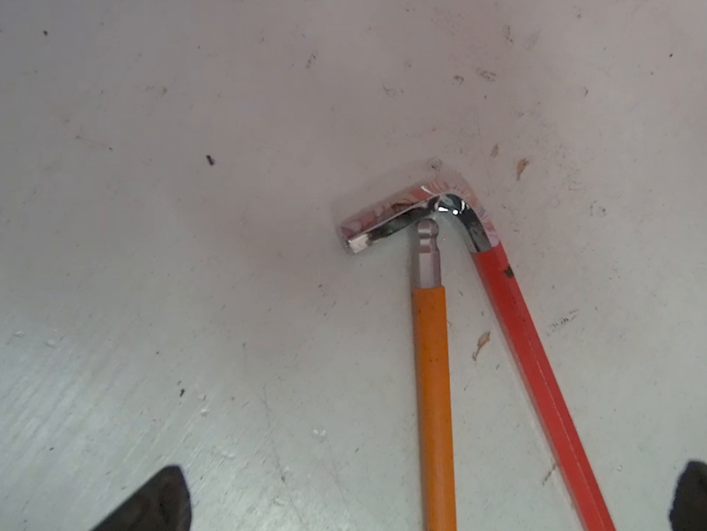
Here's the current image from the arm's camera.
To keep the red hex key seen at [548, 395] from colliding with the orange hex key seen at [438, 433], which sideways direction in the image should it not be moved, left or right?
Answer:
left
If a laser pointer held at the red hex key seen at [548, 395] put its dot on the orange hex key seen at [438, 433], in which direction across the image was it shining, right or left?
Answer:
left
